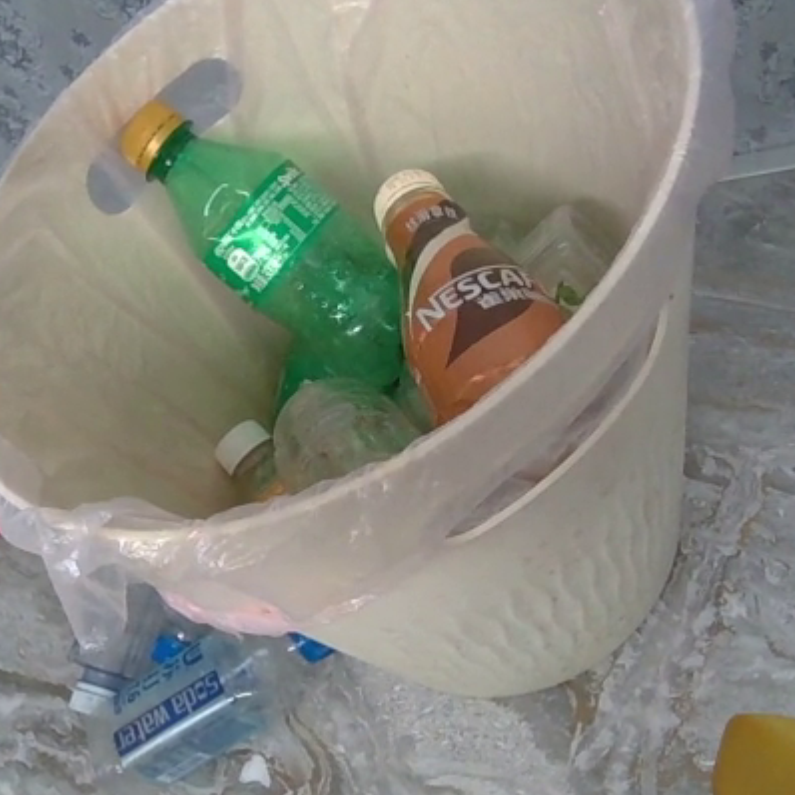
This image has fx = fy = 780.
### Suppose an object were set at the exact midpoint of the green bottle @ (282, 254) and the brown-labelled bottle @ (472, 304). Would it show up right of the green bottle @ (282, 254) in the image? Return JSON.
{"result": "yes"}

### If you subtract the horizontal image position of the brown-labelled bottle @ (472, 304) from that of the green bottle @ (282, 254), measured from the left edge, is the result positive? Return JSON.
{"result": "no"}

